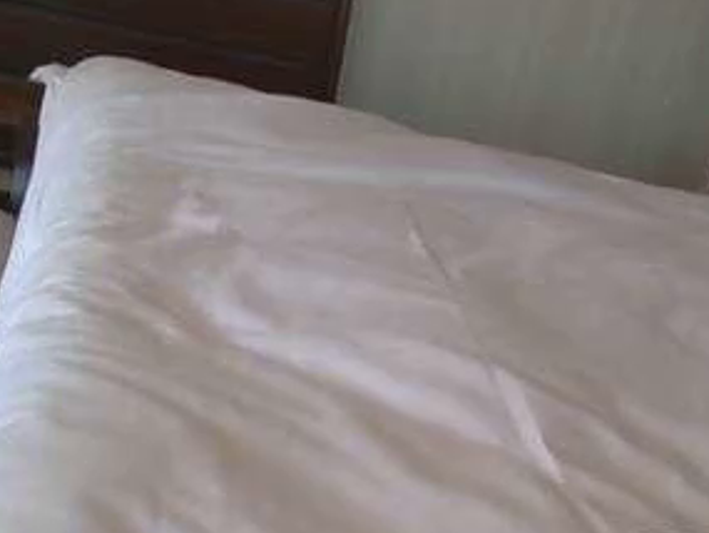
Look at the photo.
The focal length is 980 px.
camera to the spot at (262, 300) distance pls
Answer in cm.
70.5 cm.

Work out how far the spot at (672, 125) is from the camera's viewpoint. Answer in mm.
3625 mm.

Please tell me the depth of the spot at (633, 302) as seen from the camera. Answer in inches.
33.1 in.

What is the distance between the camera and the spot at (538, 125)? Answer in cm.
354.0 cm.

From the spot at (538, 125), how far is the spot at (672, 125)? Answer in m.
0.523 m.

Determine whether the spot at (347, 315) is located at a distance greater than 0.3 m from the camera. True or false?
True.

